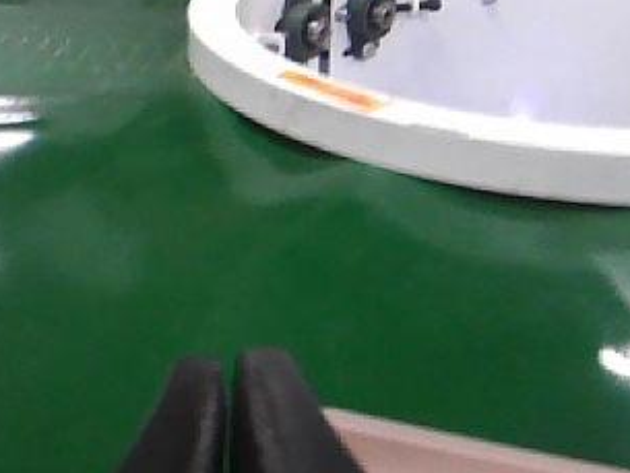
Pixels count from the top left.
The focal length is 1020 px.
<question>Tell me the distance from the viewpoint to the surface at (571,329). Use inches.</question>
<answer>Its depth is about 19 in.</answer>
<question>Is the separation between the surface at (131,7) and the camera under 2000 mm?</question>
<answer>Yep</answer>
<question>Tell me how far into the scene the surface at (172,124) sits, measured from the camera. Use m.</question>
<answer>The surface at (172,124) sits about 0.68 m away.</answer>
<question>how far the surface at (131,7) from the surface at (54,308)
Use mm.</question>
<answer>Approximately 545 mm.</answer>
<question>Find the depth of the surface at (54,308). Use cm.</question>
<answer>47 cm.</answer>
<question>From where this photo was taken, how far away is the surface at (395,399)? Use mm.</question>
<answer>It's roughly 433 mm from the lens.</answer>
